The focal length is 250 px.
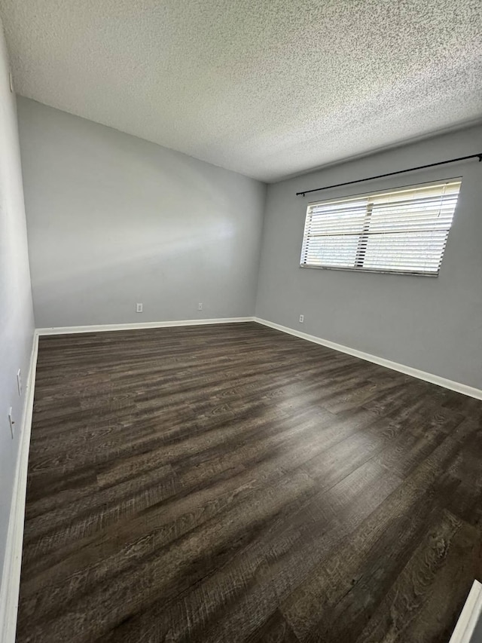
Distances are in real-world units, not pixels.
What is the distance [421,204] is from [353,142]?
1081mm

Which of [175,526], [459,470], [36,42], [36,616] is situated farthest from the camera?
[36,42]

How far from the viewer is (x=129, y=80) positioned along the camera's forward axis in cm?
223

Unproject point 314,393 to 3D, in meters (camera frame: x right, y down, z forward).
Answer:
(0.69, 0.68, 2.34)

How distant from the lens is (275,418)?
1.89 metres

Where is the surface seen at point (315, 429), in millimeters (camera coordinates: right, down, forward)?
(545, 783, 1815)

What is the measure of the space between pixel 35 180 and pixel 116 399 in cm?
277

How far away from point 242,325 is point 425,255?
9.71ft

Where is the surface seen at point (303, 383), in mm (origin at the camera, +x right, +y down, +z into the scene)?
(631, 627, 2535)

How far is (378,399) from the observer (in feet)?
7.65

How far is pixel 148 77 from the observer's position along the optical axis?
2.17m

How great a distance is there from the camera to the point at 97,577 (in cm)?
86

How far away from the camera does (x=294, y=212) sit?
171 inches

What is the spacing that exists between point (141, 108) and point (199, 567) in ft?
12.2

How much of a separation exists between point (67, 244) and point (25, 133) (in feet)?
3.85

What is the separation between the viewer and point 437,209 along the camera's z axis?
9.12ft

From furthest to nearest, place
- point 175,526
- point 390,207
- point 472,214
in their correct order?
point 390,207
point 472,214
point 175,526

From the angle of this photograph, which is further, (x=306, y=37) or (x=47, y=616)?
(x=306, y=37)

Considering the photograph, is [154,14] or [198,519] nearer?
[198,519]

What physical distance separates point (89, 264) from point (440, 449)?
410 cm

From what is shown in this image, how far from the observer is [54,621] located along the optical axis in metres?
0.75

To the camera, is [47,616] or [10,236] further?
[10,236]

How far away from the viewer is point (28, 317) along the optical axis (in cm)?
245
